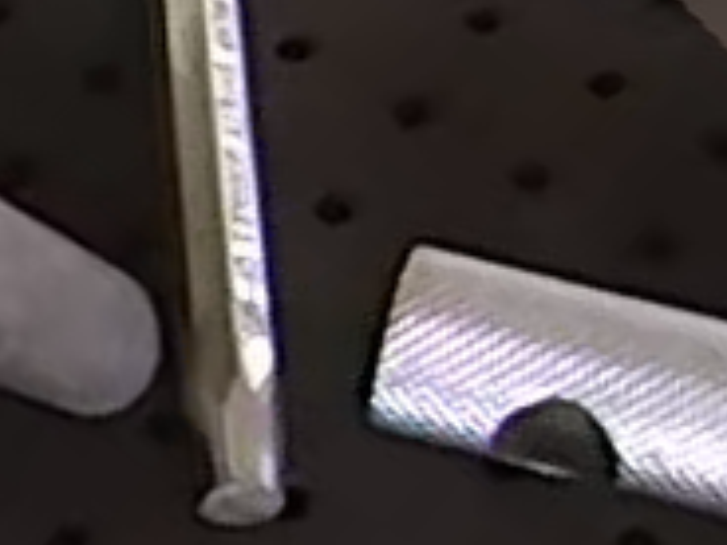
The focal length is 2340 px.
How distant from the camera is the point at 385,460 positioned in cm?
24.3

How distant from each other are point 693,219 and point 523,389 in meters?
0.04

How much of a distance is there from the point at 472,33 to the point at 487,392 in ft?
0.18

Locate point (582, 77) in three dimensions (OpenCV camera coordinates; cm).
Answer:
(2.6, -2.3, 27.2)

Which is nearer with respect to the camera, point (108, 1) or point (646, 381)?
point (646, 381)

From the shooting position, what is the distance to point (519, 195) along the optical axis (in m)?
0.26

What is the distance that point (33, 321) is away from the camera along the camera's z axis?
0.23 m

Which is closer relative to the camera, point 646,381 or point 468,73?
point 646,381

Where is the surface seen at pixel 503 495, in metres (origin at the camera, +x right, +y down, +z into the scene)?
(0.014, 0.023, 0.242)

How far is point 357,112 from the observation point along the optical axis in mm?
268

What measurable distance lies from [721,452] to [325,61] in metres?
0.07

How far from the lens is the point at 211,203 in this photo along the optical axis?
249 mm

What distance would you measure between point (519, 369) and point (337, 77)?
0.05 metres

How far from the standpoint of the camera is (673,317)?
0.24m

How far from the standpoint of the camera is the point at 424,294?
9.40 inches

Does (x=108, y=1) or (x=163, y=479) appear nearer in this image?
(x=163, y=479)

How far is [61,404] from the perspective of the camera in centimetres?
24.3

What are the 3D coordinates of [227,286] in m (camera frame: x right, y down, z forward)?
(-0.014, 0.001, 0.245)

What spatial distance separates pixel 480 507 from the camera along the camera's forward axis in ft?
0.79

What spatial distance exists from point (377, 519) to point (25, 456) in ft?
0.12
